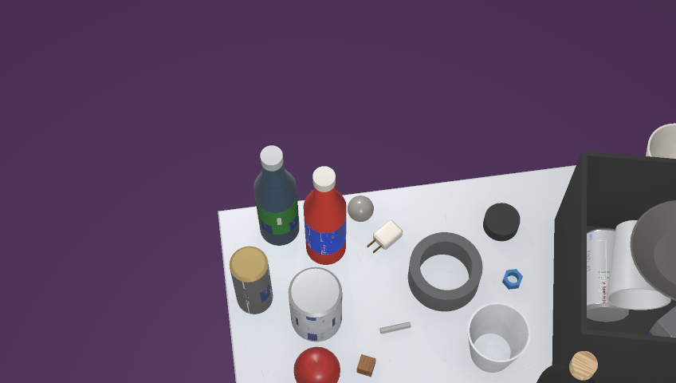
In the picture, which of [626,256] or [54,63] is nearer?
[626,256]

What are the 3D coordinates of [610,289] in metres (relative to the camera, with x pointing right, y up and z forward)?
(0.372, -0.133, 1.552)

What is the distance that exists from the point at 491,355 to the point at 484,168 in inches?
45.42

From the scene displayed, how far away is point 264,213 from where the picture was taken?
1.617 metres

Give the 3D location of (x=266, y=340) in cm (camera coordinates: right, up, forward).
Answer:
(-10.3, -21.5, 164.1)

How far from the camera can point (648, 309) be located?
62.46 inches

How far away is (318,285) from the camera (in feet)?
5.120

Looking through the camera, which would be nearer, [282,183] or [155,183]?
[282,183]

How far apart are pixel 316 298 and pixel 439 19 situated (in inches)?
60.04

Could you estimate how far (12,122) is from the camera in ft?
9.166

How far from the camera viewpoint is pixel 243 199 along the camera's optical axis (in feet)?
8.854

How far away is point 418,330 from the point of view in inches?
64.84

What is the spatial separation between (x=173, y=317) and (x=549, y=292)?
3.721ft

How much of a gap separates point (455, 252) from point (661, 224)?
11.79 inches

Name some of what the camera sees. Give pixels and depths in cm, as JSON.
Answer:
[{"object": "cup", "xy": [497, 336], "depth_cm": 163.9}]

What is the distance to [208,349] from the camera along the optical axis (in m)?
2.534

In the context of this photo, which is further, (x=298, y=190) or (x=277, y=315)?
(x=298, y=190)

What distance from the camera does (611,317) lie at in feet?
5.342
